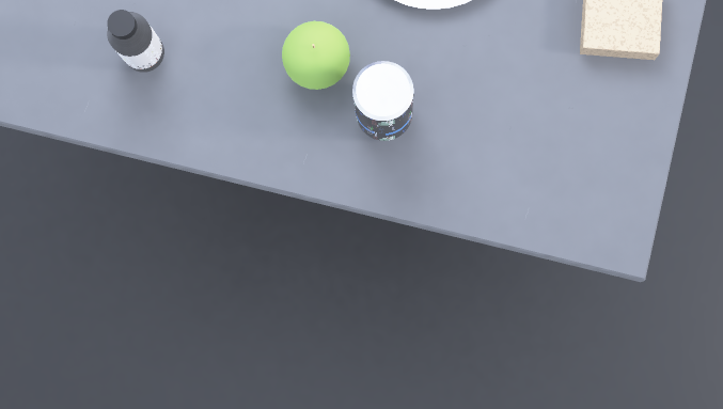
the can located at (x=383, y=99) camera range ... 132 centimetres
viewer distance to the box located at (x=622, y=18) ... 142 centimetres
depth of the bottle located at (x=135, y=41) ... 136 centimetres
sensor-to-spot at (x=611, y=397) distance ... 223 centimetres
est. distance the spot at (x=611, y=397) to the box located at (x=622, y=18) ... 100 centimetres
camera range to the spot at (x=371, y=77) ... 133 centimetres
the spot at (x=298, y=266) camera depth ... 228 centimetres
